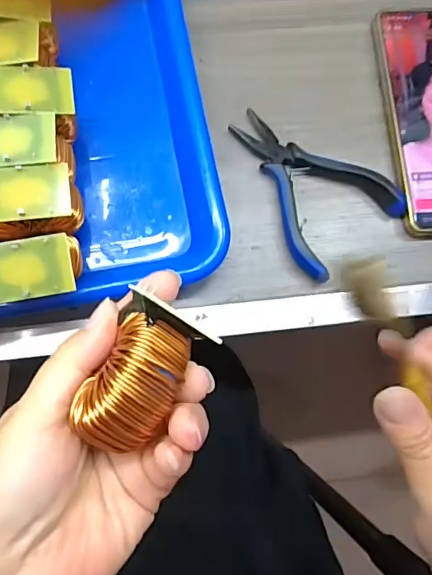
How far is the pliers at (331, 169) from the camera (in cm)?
30.4
